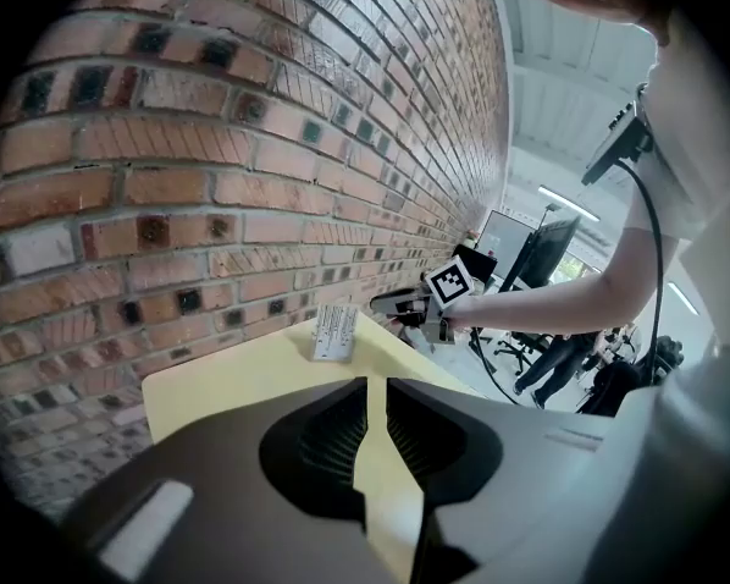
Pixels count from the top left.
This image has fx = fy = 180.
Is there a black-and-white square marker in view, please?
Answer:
Yes, there is.
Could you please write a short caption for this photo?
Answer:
A gripper faces a small printed item on a yellow table beside a brick wall.
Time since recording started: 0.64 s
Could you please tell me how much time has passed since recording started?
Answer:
0.64 s
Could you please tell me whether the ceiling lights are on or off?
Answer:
Switched on
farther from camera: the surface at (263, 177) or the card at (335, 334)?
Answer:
The card at (335, 334)
